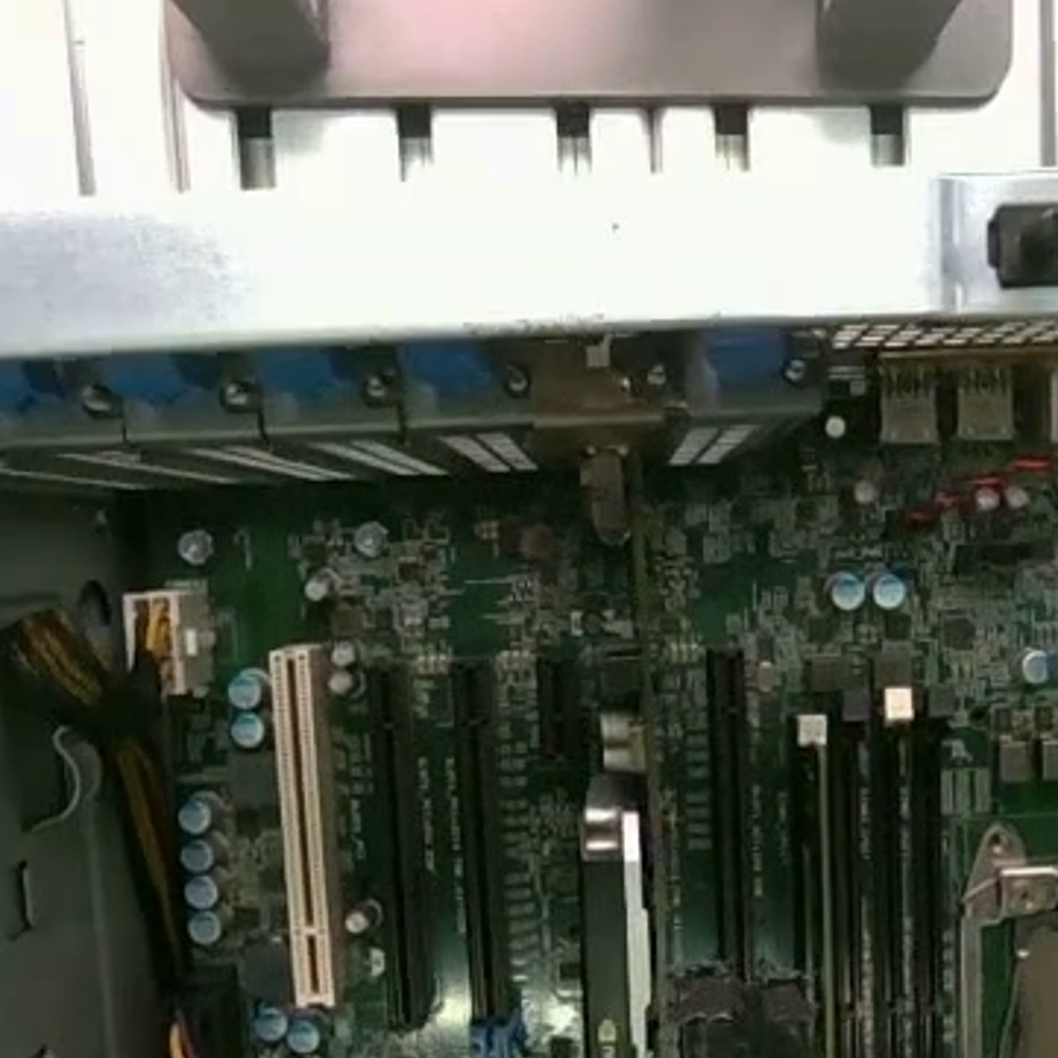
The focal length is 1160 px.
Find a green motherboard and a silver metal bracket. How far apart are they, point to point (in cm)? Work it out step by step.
Green motherboard: pixel (839, 751), depth ≈ 27.5 cm
Silver metal bracket: pixel (306, 27), depth ≈ 26.5 cm
Offset across the image ≈ 20.9 cm
Depth offset = 27.5 - 26.5 = 1.0 cm
Distance = √(offset across the image² + depth offset²) = √(20.9² + 1.0²) = 20.9 cm
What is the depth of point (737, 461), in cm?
27.8
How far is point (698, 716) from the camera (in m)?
0.281
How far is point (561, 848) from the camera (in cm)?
28.5
